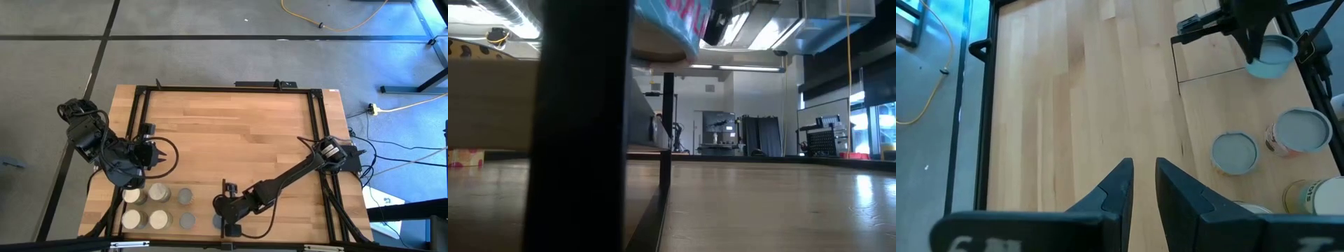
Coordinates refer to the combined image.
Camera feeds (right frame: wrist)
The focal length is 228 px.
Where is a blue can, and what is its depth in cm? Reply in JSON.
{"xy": [1271, 57], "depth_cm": 34.4}
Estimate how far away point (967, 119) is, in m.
1.873
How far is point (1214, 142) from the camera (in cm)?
33.7
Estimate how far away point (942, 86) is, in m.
2.083
